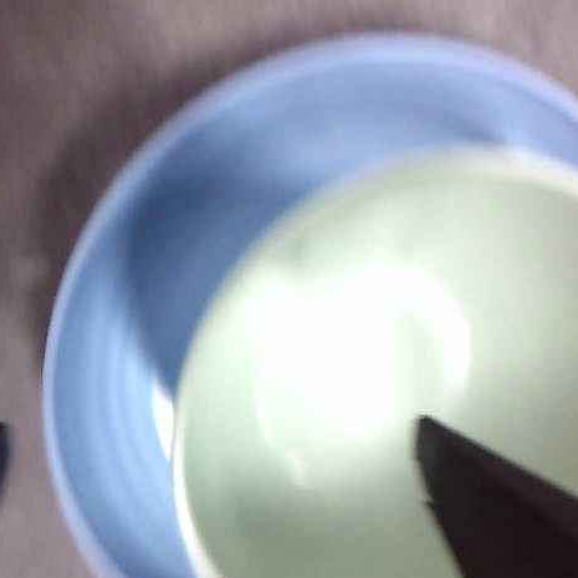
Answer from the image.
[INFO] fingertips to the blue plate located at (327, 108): 0.10 meters
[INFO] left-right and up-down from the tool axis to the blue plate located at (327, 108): 0.03 meters to the right and 0.07 meters up
